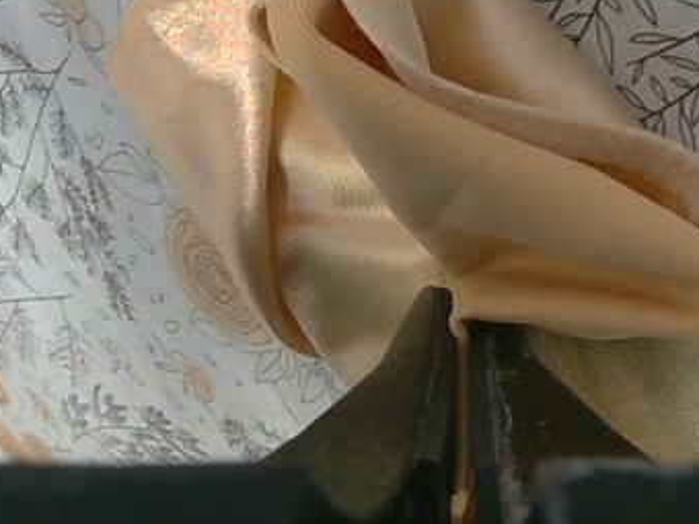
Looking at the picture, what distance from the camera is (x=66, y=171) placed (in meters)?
0.251

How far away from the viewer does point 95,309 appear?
288mm

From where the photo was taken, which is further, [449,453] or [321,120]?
[321,120]

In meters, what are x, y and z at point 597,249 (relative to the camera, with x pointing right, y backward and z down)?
(0.032, -0.112, -0.002)

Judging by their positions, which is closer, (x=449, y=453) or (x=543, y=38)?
(x=449, y=453)

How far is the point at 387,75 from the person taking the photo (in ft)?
0.433

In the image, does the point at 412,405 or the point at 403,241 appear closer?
the point at 412,405

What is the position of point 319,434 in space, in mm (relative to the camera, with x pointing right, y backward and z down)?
(-3, -89, 17)

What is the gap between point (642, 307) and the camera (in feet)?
0.375

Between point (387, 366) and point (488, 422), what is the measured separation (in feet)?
0.069

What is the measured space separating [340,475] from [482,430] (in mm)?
19

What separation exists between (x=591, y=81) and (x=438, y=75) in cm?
2.3

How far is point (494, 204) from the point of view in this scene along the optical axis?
0.393 ft

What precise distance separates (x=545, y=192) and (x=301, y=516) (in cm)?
8.5

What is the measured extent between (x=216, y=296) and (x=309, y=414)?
3.7cm

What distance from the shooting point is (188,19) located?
0.152m

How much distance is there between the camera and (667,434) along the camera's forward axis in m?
0.129

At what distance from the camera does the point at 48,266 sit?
297 mm

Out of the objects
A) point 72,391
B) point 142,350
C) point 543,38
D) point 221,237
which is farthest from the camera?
point 72,391

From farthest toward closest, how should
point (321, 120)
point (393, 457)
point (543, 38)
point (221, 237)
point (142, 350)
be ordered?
point (142, 350), point (221, 237), point (321, 120), point (543, 38), point (393, 457)

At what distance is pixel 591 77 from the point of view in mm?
116

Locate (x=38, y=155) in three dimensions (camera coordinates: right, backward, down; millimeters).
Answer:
(-85, -259, -30)
